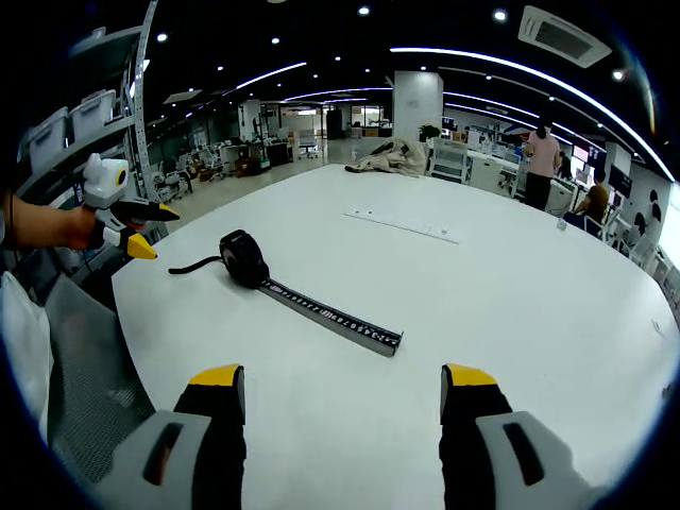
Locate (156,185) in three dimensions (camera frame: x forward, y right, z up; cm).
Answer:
(318.7, -378.2, 155.9)

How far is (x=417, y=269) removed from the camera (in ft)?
1.274

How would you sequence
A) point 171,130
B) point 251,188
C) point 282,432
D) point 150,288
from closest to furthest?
point 282,432
point 150,288
point 251,188
point 171,130

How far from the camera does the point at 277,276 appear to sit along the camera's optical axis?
1.239 ft

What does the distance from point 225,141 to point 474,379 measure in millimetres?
6118

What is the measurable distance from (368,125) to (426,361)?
6338mm

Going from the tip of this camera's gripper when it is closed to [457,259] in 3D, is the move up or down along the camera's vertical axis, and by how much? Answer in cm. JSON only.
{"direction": "up", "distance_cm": 6.7}

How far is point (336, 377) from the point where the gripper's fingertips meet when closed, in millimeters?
125

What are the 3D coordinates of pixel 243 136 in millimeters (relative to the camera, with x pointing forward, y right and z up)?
(4710, -2552, 3224)

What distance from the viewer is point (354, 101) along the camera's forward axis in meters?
5.113

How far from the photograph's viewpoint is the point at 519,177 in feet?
7.219

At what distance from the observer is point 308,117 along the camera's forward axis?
5149 millimetres

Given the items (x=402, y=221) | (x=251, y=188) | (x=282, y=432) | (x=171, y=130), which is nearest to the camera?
(x=282, y=432)

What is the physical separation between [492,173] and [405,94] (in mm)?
3670

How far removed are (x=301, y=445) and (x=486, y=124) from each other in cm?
720.3

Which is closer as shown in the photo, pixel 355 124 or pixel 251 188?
pixel 251 188

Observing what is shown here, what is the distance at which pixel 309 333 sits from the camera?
0.282 metres

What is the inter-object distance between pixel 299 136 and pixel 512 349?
6123 mm

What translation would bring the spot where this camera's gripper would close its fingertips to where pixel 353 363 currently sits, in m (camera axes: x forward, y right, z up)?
(0.119, 0.007, -0.057)

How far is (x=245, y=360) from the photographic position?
0.797ft

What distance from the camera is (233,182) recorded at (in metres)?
3.893

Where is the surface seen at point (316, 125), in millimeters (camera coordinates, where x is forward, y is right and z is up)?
(5379, -758, 3773)

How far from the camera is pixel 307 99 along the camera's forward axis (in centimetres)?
512.4

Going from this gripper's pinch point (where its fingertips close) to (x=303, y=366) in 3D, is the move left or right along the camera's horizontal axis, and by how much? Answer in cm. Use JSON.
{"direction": "left", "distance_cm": 5.1}

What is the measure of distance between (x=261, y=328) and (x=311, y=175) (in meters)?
0.826

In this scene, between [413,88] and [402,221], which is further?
[413,88]

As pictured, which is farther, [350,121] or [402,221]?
[350,121]
